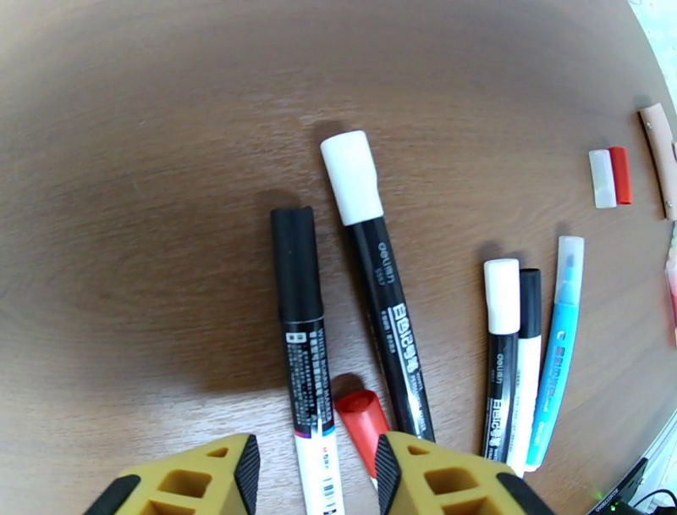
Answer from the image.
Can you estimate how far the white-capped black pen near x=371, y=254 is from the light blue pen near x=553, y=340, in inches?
4.6 inches

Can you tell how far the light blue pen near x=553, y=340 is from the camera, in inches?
6.1 inches

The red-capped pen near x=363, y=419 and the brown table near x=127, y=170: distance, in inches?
5.1 inches

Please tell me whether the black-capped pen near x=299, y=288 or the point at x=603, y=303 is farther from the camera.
the point at x=603, y=303

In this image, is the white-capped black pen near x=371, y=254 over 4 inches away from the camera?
yes

